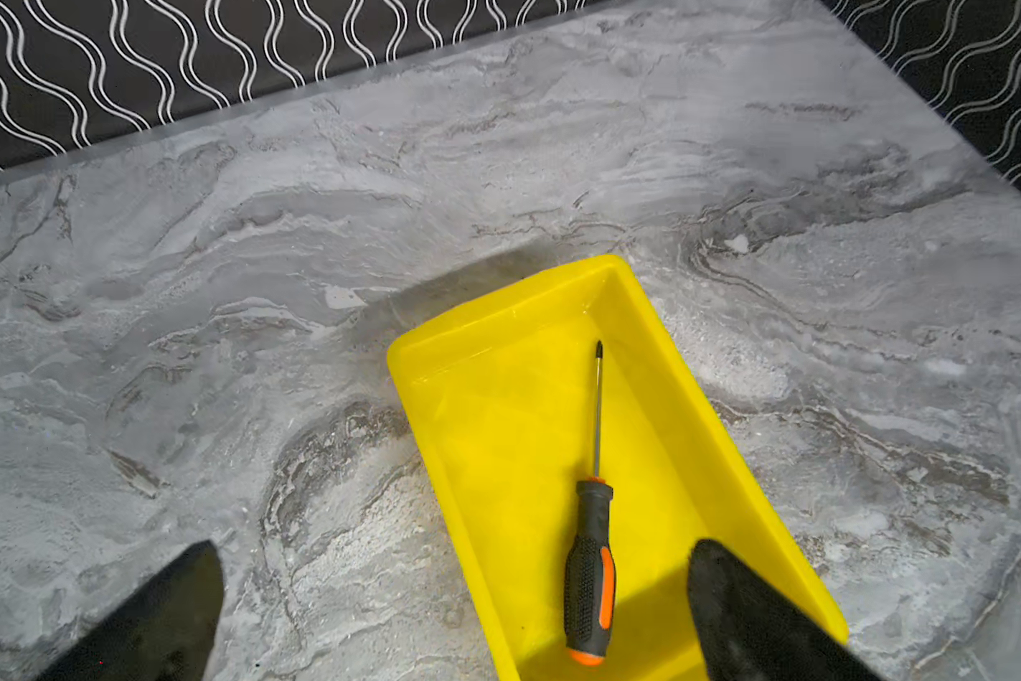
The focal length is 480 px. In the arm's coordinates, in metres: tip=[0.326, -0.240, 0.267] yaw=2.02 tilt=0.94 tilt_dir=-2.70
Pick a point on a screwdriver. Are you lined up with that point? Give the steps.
Screwdriver: pixel (592, 558)
Where the gripper would land if lowered vertically: (453, 577)
Offset right in the image ≈ 0.087 m
Offset up in the image ≈ 0.009 m
Image right, in the arm's axes = (cos(yaw), sin(yaw)) = (cos(2.02), sin(2.02)) = (-0.434, 0.901)
Image up, in the arm's axes = (-sin(yaw), cos(yaw)) = (-0.901, -0.434)
Move = offset right × image right + offset up × image up = 0.087 × (-0.434, 0.901) + 0.009 × (-0.901, -0.434) = (-0.046, 0.074) m
Target = tip + move = (0.326, -0.240) + (-0.046, 0.074) = (0.280, -0.166) m
Distance to move = √((-0.046)² + 0.074²) = 0.087 m
Lined up (within 0.02 m)? 0.087 ≥ 0.02, so no
